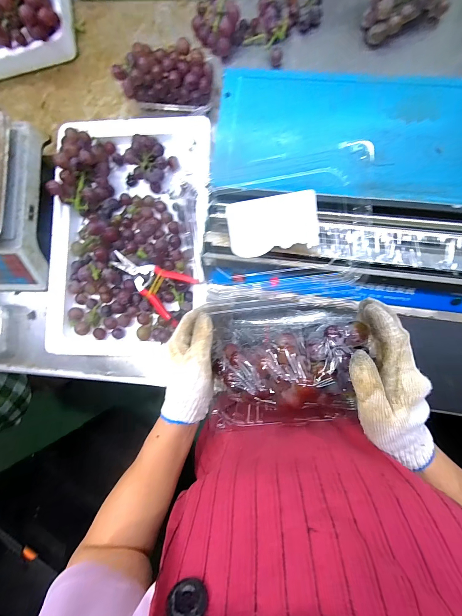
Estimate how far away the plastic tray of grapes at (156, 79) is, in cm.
52.3
